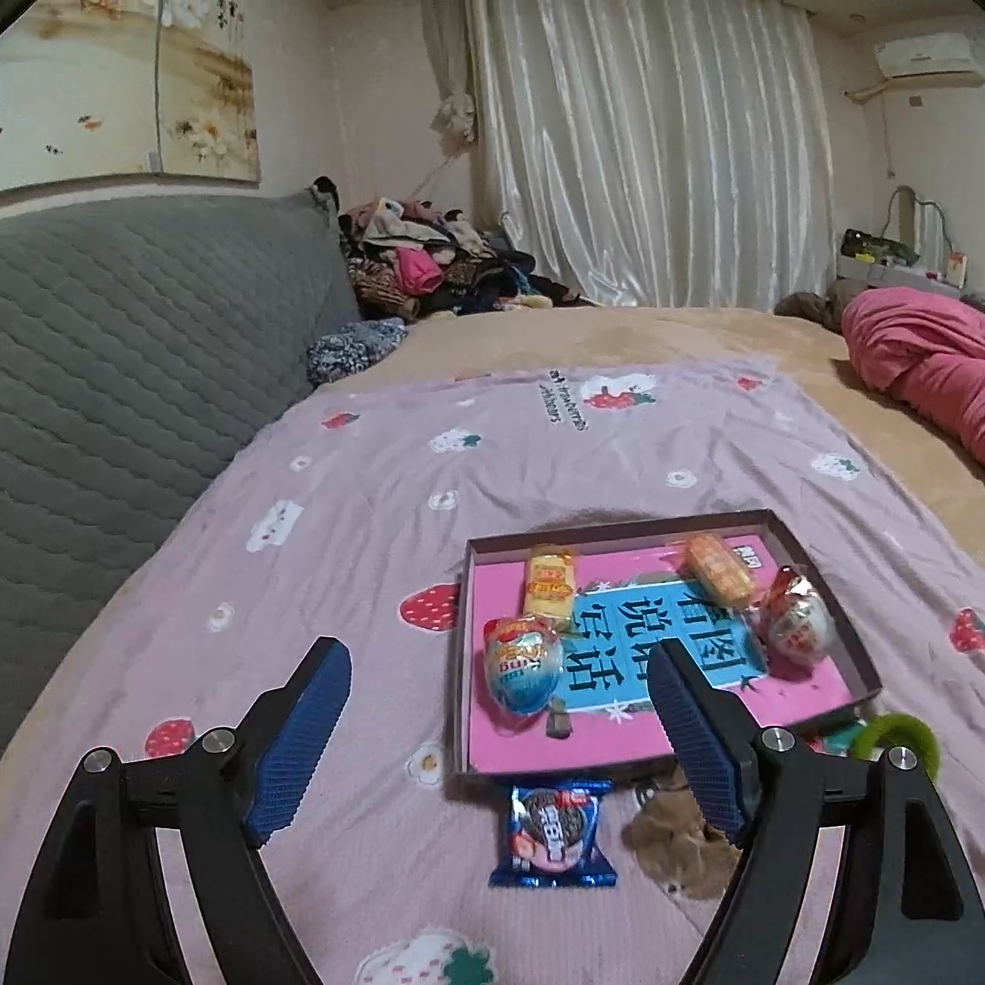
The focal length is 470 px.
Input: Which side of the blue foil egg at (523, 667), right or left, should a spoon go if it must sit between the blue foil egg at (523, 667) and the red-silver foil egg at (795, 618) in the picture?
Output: Right.
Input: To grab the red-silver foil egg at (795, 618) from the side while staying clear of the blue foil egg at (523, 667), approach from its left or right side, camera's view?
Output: Right.
